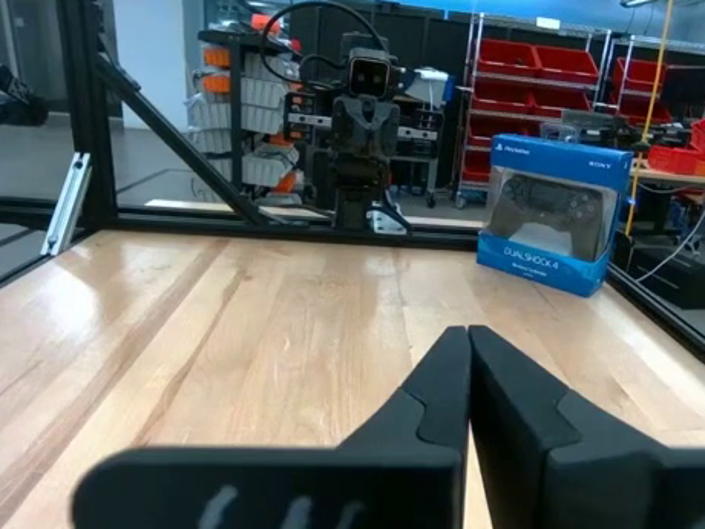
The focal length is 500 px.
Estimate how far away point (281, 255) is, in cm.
66.9
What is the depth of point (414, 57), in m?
3.735
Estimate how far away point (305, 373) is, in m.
0.418
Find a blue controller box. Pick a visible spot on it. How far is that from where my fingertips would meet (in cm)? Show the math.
Where the fingertips would meet: pixel (462, 345), depth ≈ 10.9 cm
Blue controller box: pixel (558, 181), depth ≈ 62.3 cm
Forward = object depth - fingertip depth = 62.3 - 10.9 = 51.4 cm
Right of the fingertips ≈ 17.0 cm
Down from the fingertips ≈ -11.7 cm
Total distance = √(forward² + right² + down²) = √(51.4² + 17.0² + (-11.7)²) = 55.4 cm
